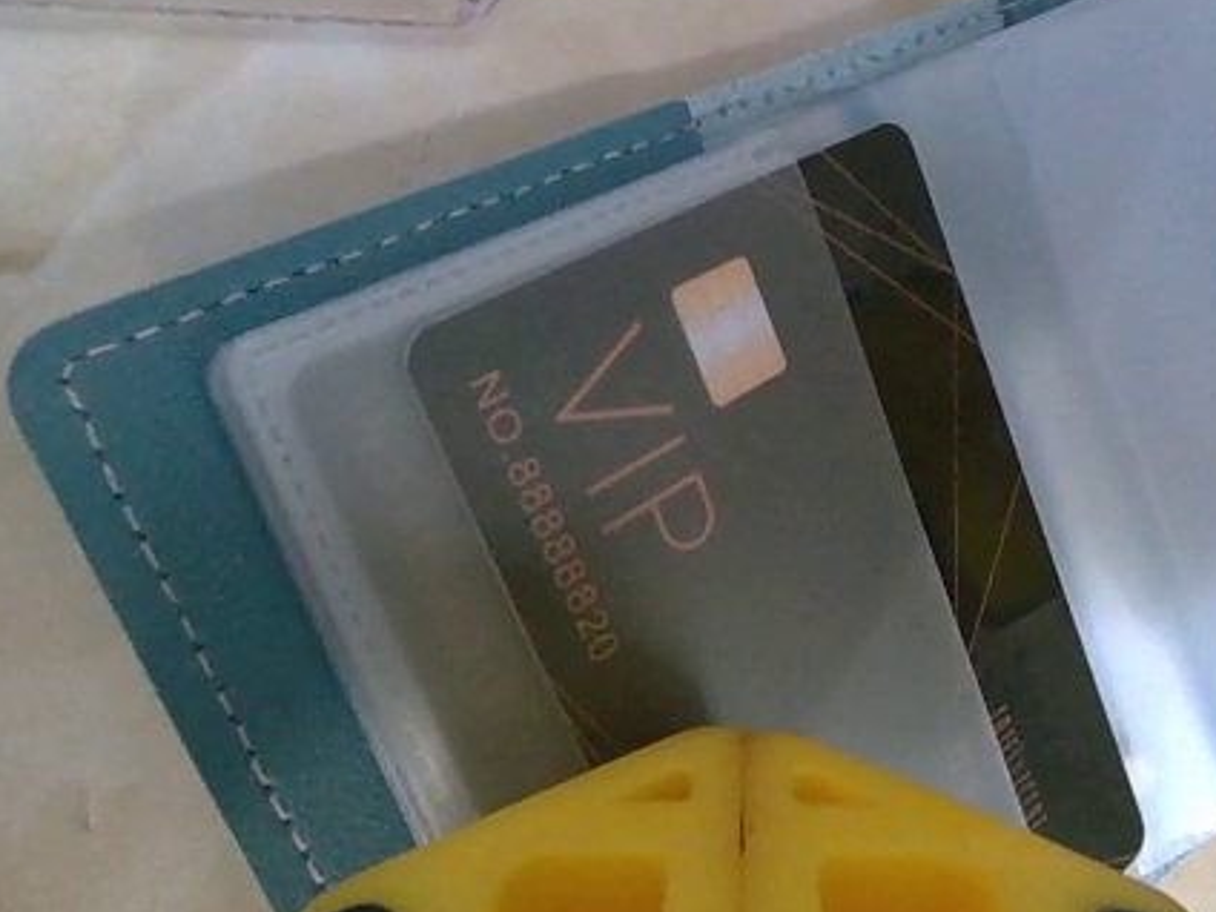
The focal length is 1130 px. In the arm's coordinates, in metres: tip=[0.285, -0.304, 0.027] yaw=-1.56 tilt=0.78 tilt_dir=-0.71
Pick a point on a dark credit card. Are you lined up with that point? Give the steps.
Dark credit card: pixel (669, 514)
Where the gripper would land, going straight down: (661, 759)
Error right in the picture ≈ -0.006 m
Error up in the picture ≈ 0.023 m
Picture right, in the arm's axes = (cos(yaw), sin(yaw)) = (cos(-1.56), sin(-1.56)) = (0.011, -1.000)
Picture up, in the arm's axes = (-sin(yaw), cos(yaw)) = (1.000, 0.011)
Move = error right × picture right + error up × picture up = -0.006 × (0.011, -1.000) + 0.023 × (1.000, 0.011) = (0.023, 0.006) m
Target = tip + move = (0.285, -0.304) + (0.023, 0.006) = (0.308, -0.298) m
Distance to move = √(0.023² + 0.006²) = 0.024 m
Lined up (within 0.02 m)? 0.024 ≥ 0.02, so no
